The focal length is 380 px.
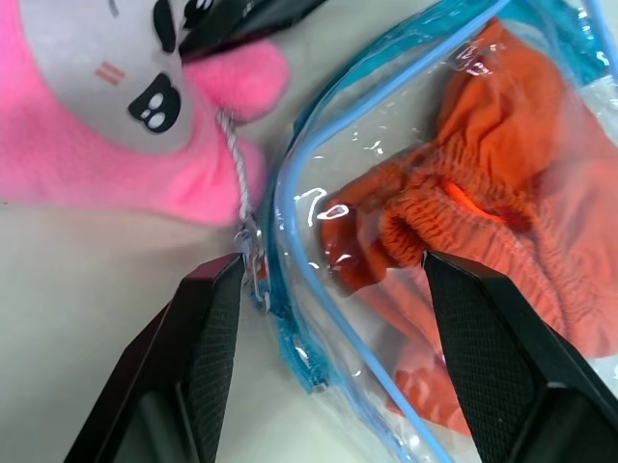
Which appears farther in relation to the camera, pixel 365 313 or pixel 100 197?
pixel 365 313

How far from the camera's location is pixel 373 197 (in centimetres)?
15.0

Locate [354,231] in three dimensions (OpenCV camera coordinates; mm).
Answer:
(19, 0, 147)

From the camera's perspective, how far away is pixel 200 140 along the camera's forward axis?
0.115 meters

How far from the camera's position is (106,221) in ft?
0.423

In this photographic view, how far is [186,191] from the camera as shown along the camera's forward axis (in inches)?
4.60

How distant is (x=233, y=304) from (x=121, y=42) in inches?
2.64

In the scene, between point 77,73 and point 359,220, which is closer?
point 77,73

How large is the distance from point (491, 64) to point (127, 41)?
0.511ft

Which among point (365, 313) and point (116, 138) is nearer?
point (116, 138)

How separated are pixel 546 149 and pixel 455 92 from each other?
1.96 inches

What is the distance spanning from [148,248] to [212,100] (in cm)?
5.6

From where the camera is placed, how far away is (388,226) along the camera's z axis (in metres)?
0.142

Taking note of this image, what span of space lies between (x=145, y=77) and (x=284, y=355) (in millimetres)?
100

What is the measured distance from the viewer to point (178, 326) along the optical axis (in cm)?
6.6

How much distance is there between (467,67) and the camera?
171 millimetres

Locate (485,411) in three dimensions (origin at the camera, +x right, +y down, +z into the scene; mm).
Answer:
(34, 34, 71)

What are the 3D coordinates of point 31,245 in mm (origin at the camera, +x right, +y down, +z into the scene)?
(-86, 5, 119)

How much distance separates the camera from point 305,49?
0.180 m

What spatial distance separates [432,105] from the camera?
0.170m

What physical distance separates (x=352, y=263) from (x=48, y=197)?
10.0 cm
